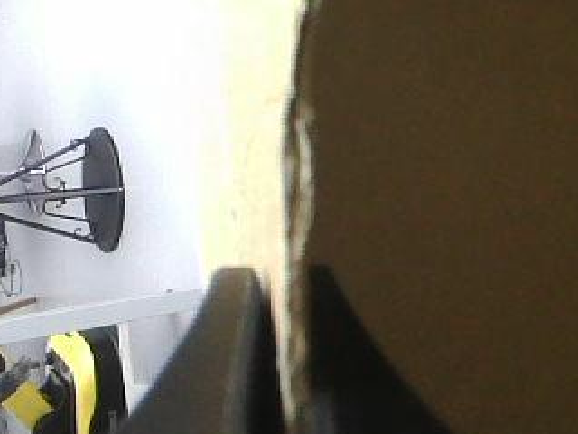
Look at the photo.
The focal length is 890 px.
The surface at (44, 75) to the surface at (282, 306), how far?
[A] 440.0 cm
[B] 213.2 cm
[A]
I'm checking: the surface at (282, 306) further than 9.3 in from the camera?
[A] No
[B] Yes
[A]
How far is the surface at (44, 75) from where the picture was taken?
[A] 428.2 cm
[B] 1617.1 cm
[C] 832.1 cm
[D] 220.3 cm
[A]
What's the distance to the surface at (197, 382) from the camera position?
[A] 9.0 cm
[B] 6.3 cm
[A]
